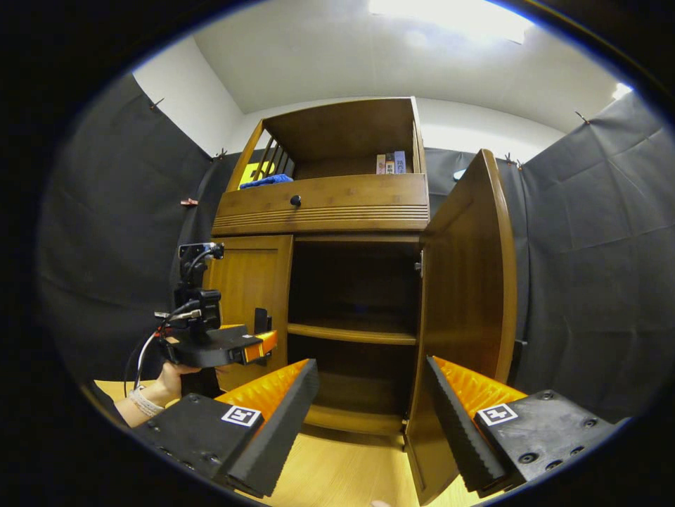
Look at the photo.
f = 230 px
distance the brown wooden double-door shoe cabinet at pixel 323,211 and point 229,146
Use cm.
207.2 centimeters
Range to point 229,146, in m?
1.847 meters
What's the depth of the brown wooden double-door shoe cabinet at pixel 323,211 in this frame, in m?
0.481 meters
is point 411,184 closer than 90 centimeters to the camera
Yes
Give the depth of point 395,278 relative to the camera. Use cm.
75.7 centimeters
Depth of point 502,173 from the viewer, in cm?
92.2 centimeters
